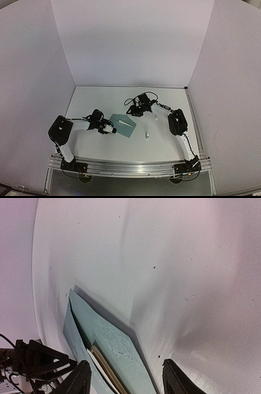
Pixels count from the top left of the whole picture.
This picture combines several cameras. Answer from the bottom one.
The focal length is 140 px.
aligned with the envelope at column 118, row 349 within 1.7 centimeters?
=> Nope
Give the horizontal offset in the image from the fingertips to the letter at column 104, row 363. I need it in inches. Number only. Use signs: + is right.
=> -1.1
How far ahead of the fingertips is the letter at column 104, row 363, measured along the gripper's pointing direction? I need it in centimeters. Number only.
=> 4.7
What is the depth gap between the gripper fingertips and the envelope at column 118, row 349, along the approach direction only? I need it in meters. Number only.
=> 0.046
